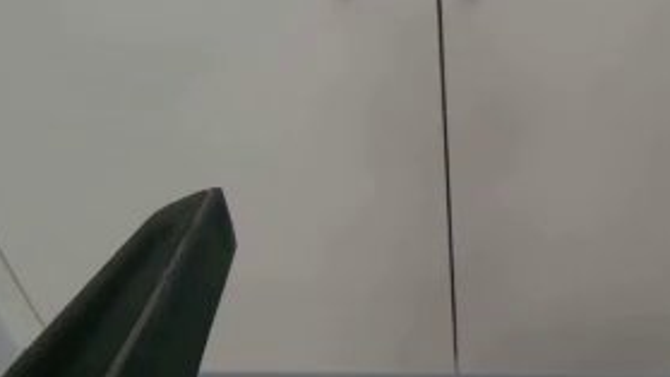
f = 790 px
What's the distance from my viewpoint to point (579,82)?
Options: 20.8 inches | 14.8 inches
20.8 inches
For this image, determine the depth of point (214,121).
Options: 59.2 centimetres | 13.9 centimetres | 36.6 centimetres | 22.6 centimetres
59.2 centimetres
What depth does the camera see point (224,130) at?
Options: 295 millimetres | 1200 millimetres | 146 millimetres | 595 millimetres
595 millimetres
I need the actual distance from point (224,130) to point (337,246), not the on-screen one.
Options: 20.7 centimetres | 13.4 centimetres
13.4 centimetres
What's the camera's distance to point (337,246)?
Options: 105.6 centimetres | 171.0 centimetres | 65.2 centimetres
65.2 centimetres
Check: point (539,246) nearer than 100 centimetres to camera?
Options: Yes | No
Yes
